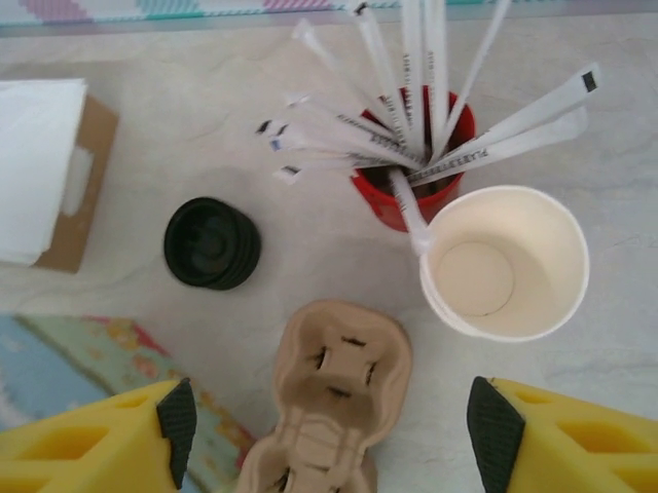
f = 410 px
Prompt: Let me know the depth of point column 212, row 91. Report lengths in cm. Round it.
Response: 49 centimetres.

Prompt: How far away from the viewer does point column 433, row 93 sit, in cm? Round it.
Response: 31 centimetres.

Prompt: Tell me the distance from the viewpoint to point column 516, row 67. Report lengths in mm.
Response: 420 millimetres.

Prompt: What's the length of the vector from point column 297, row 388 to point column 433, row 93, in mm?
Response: 259 millimetres.

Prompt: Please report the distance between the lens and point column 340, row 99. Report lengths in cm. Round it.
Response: 45 centimetres.

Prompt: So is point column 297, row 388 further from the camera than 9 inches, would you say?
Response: Yep.

